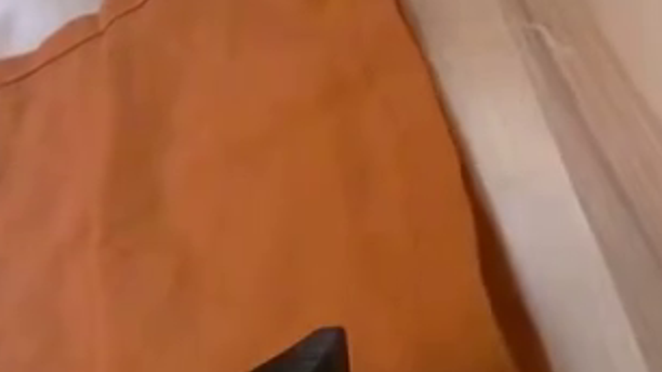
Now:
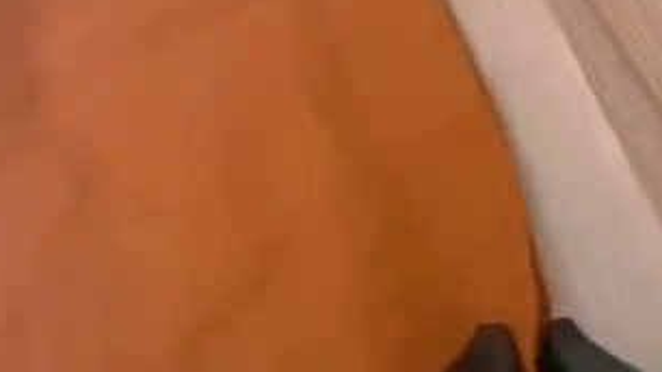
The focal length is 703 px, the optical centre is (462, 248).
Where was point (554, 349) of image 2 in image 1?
on the gripper
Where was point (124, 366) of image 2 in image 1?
out of view
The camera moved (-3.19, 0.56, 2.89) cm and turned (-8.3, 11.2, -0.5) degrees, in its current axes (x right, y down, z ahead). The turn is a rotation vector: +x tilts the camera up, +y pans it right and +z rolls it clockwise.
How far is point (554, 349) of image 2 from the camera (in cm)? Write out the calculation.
Match in image 1: it moves with the camera, so can't triangulate
Estimated depth ≈ 9.8 cm
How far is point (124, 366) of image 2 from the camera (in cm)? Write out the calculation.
Match in image 1: out of view, so can't triangulate
Estimated depth ≈ 11.7 cm
